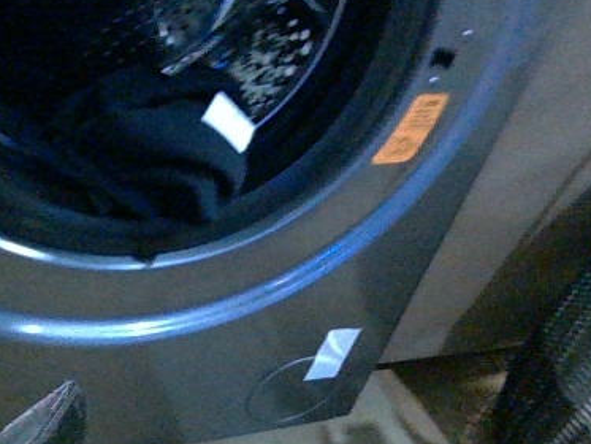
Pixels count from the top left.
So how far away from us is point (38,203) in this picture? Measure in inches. 17.3 in.
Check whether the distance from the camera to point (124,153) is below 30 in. Yes.
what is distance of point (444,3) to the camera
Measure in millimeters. 431 mm.
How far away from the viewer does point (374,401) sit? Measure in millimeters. 821 mm.
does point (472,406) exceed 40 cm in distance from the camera Yes.
